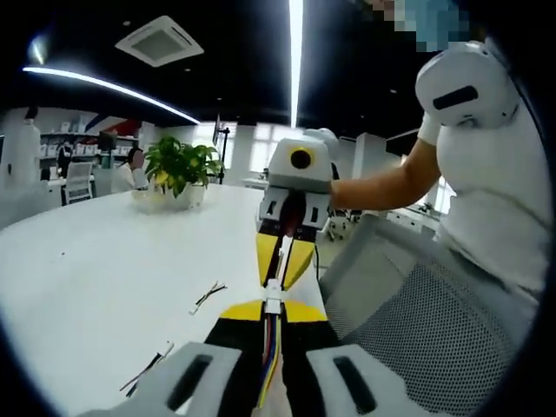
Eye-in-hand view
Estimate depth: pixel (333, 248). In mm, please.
~2831 millimetres
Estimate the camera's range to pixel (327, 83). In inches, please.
~103.7 inches
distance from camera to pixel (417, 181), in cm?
~27.7 centimetres
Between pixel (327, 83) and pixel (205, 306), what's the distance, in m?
~3.666 metres
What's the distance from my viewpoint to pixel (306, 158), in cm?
~20.5 centimetres
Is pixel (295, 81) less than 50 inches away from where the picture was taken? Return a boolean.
false
